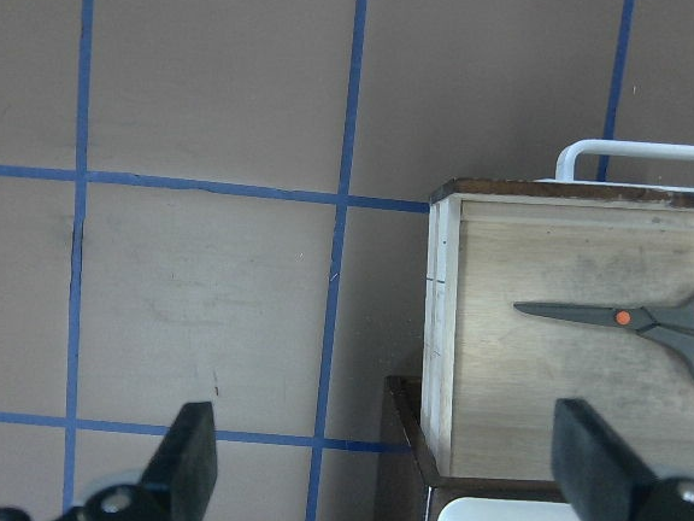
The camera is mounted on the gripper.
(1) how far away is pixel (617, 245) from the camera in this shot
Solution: 16.7 inches
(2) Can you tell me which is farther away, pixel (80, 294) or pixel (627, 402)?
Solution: Pixel (80, 294)
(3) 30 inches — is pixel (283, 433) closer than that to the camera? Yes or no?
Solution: Yes
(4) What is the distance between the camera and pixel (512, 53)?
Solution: 20.3 inches
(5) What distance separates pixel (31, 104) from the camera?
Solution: 19.8 inches
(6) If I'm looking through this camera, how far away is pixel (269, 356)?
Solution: 21.1 inches
